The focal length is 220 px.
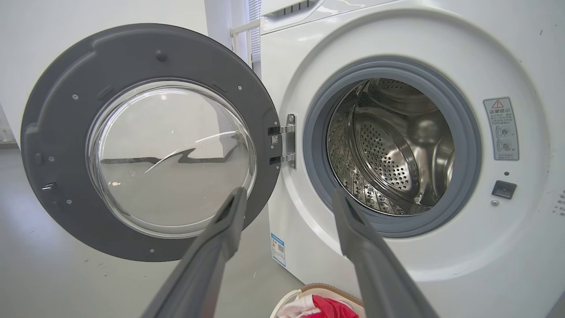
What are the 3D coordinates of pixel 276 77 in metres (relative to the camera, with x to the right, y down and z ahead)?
(-0.010, -0.245, 0.533)

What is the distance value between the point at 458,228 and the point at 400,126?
46.1cm

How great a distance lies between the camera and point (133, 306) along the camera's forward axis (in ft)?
2.202

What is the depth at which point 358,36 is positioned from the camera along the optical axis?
1.237 feet

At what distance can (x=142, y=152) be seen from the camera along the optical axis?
0.385 m

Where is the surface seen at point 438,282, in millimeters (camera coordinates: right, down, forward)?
(279, 188, 374)

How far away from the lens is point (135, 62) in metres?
0.358

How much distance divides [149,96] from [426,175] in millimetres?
787

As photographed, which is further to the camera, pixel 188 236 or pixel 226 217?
pixel 188 236

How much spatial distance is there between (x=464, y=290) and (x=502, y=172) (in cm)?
20.4

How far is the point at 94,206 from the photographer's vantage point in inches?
15.29

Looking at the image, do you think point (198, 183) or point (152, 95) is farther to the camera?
point (198, 183)

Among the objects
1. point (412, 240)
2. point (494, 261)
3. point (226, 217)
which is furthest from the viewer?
point (412, 240)

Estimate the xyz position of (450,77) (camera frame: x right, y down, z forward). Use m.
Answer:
(0.242, -0.142, 0.299)

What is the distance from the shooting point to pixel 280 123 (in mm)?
567

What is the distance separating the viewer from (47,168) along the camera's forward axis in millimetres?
340

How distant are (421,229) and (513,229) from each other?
0.409 ft

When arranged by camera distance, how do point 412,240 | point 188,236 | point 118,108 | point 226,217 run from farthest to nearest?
point 188,236
point 412,240
point 118,108
point 226,217

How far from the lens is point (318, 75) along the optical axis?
0.462m

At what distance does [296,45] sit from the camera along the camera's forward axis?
0.464 meters

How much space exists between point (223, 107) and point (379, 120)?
574mm
